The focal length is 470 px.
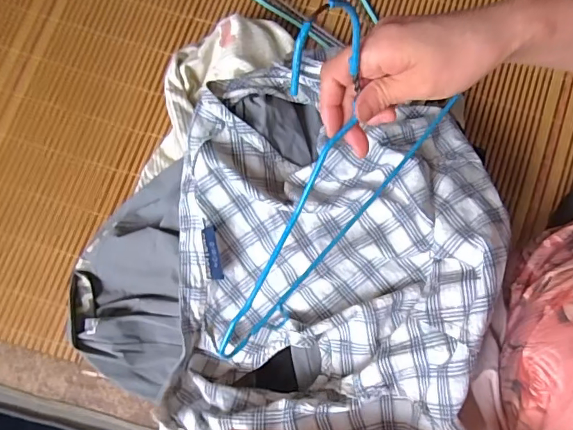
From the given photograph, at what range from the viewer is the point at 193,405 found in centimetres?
47.2

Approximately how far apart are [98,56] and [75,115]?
86 mm

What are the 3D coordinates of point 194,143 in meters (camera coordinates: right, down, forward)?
(-0.089, -0.069, 0.493)

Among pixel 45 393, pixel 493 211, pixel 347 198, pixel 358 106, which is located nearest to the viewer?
pixel 358 106

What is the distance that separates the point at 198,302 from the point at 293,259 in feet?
0.355

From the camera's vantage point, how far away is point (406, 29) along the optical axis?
0.998ft

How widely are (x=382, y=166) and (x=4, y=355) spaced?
1.525 ft

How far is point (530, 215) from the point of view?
0.565 metres

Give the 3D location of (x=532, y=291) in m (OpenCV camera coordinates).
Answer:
(0.221, 0.069, 0.400)

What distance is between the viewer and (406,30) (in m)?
0.304

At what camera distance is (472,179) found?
0.449 m

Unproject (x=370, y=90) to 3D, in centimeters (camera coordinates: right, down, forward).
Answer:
(5.9, -8.4, 33.1)

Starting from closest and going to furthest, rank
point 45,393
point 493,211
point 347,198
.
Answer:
point 493,211 < point 347,198 < point 45,393

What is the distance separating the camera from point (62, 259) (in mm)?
575

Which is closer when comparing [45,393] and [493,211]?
[493,211]

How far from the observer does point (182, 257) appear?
1.630ft

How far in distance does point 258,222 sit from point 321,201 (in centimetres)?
7.1

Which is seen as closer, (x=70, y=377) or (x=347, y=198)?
(x=347, y=198)

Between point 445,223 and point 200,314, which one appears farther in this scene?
point 200,314

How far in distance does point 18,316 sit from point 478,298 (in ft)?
1.642

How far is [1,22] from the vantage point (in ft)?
2.158

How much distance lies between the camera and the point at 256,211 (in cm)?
50.1

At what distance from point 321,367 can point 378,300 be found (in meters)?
0.098
